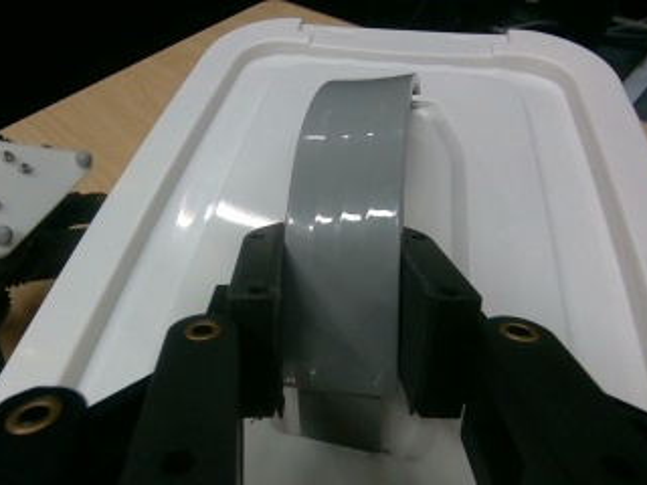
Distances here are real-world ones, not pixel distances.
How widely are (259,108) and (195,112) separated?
3.0 centimetres

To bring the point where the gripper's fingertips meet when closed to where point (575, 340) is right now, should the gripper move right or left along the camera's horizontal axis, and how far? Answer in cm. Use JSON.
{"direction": "right", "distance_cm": 6.3}

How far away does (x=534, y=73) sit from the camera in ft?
0.730

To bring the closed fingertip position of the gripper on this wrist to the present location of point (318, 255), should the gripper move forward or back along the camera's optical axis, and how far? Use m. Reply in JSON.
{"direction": "back", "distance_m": 0.018}

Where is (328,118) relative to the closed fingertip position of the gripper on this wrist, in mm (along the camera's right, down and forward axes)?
(1, -41, 11)

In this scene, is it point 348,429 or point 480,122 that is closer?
point 348,429

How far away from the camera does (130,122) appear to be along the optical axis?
1.421ft

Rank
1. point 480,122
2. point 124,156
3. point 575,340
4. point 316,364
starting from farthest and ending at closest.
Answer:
point 124,156 > point 480,122 > point 575,340 > point 316,364

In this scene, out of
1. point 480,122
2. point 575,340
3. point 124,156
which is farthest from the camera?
point 124,156

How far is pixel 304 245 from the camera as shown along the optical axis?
0.313 feet

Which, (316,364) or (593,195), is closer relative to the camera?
(316,364)

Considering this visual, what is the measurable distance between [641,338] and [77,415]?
122mm

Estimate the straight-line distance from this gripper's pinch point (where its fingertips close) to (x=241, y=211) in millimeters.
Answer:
60

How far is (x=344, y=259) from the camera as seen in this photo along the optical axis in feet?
0.306

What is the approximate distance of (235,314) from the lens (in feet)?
0.236

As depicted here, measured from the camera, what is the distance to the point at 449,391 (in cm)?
7.9

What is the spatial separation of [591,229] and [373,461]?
0.112 metres

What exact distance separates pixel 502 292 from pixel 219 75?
15.9 centimetres

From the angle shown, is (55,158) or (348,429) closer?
(348,429)

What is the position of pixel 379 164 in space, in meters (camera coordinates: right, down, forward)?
(0.013, -0.018, 0.104)

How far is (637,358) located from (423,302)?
6.6 cm

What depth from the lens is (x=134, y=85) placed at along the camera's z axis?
0.477m

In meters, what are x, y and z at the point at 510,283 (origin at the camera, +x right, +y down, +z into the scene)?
(0.055, 0.012, 0.135)

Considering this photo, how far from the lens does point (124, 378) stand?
0.103 meters

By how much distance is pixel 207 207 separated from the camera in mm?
162

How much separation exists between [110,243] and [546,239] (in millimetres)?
143

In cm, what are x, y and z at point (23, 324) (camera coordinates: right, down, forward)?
(-20.4, 5.6, 28.2)
